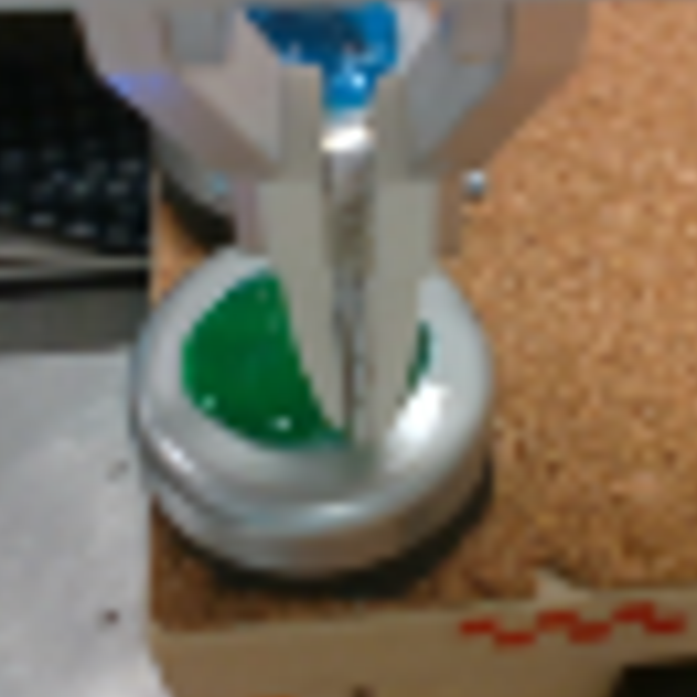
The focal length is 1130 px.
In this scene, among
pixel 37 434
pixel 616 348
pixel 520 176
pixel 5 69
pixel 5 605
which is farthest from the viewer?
pixel 5 69

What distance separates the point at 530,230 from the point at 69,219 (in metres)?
1.710

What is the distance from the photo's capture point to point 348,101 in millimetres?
240

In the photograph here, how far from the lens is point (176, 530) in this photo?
0.733ft

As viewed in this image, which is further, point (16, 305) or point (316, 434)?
point (16, 305)

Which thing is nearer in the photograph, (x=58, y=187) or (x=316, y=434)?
(x=316, y=434)

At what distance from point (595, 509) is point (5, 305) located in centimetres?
168.9

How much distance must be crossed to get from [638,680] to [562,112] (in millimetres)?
145

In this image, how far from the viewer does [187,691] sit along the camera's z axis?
0.240 meters

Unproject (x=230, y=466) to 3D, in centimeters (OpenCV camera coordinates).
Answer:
(-2.0, 2.0, 19.5)

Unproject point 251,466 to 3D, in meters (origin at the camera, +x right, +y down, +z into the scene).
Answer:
(-0.017, 0.020, 0.194)

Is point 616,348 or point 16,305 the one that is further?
point 16,305

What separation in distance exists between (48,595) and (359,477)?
1.779 feet

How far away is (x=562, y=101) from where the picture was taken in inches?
11.75

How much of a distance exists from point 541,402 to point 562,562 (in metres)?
0.038

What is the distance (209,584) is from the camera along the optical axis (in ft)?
0.718

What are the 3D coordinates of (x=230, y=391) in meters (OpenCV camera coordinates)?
(-0.021, 0.008, 0.199)

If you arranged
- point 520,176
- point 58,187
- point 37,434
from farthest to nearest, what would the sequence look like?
point 58,187
point 37,434
point 520,176

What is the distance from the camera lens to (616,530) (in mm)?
224

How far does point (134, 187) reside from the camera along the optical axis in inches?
75.33

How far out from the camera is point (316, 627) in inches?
8.62

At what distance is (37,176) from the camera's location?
1.951m

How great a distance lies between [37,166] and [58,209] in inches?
4.26
